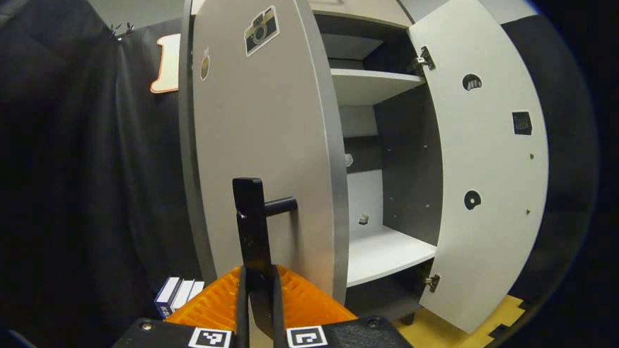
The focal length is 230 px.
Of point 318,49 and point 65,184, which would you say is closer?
point 318,49

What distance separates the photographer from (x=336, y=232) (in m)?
0.111

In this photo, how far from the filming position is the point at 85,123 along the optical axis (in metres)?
0.402

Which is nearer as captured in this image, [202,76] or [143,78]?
[202,76]

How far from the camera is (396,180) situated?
25.58 inches

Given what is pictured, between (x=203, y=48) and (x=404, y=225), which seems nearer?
(x=203, y=48)

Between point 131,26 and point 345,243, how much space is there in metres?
1.216

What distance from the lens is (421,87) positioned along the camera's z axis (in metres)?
0.454

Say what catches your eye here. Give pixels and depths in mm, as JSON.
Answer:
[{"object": "shoe cabinet", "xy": [373, 92], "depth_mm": 524}]

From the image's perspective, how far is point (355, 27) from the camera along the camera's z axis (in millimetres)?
416

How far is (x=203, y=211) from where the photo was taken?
11.56 inches

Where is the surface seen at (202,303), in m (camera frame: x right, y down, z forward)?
(-0.045, 0.070, 0.080)

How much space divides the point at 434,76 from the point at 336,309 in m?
0.497

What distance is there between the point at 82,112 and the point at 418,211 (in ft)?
3.308

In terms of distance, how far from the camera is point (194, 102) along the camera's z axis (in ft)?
0.906

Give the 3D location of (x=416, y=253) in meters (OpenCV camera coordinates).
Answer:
(0.275, 0.219, 0.488)

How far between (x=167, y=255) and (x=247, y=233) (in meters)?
0.810

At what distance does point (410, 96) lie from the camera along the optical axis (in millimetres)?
506
